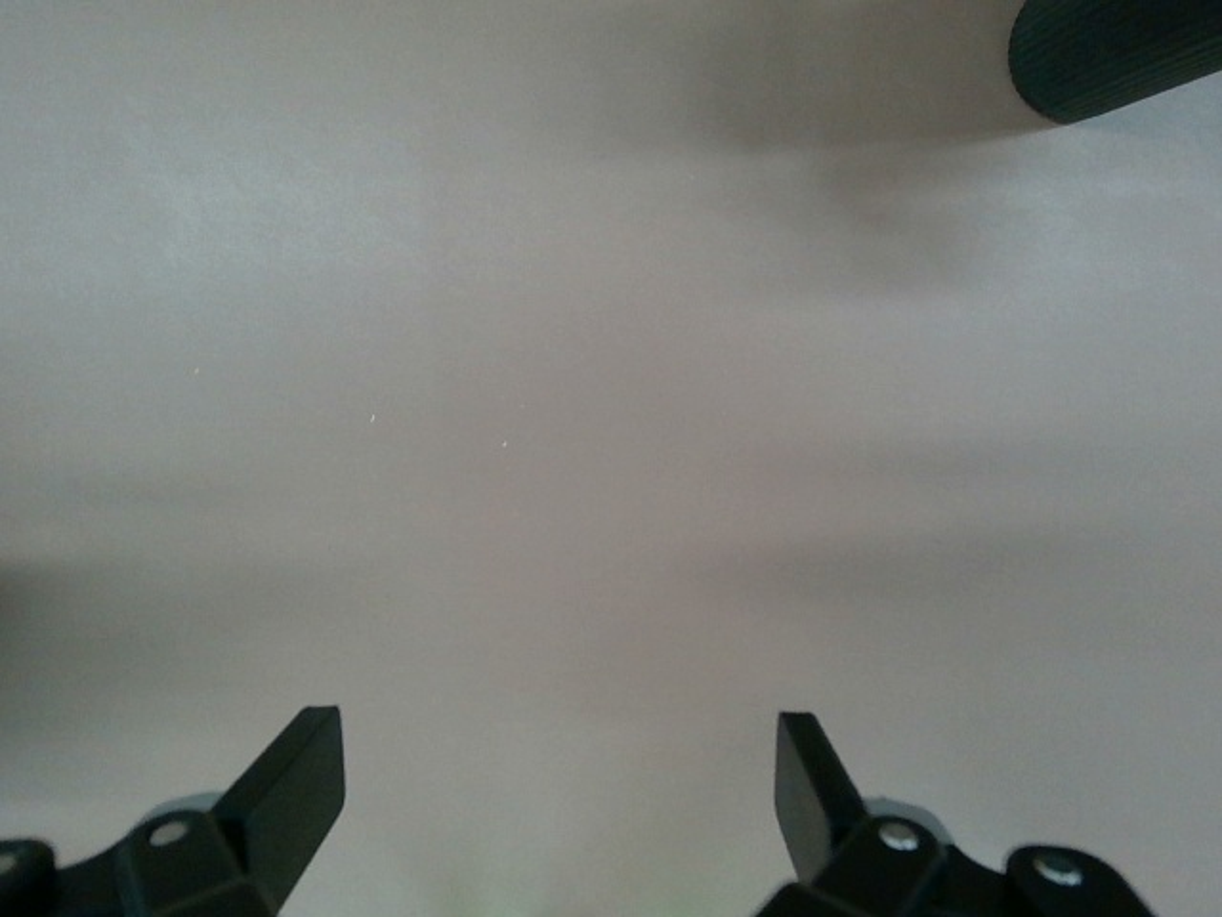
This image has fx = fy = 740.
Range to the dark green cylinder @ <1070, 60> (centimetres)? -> ~44.0cm.
